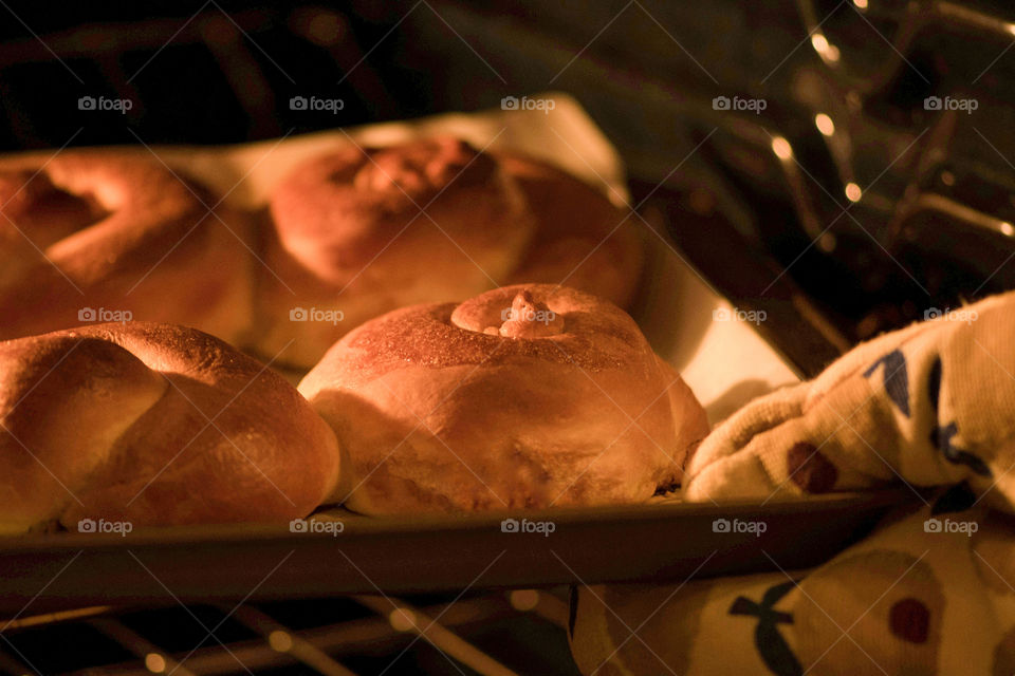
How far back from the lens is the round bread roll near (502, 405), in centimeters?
37.1 centimeters.
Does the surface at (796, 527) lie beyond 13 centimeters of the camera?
Yes.
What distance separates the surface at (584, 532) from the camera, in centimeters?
31.9 centimeters.
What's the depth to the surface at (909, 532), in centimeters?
33.2 centimeters.
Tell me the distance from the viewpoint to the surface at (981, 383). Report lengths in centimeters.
31.4 centimeters.
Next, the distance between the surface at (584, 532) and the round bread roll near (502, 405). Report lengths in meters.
0.063 meters.
